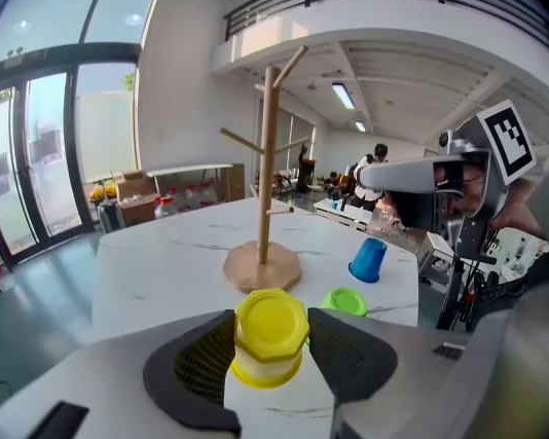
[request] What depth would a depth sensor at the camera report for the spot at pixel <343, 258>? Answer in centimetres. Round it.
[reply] Around 36 centimeters
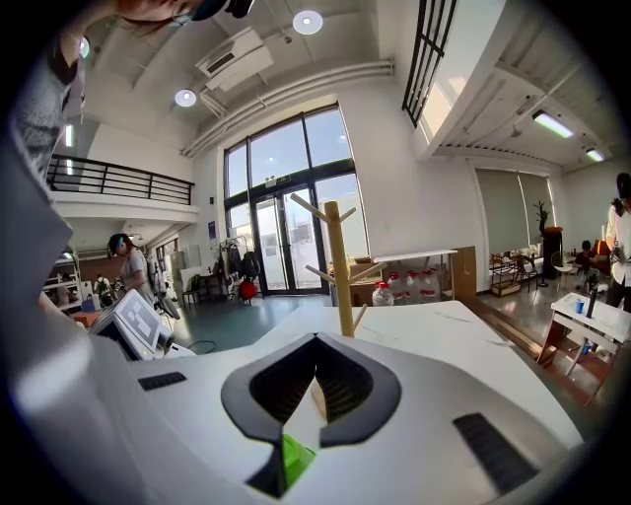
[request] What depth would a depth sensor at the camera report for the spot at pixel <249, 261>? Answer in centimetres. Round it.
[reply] Around 304 centimeters
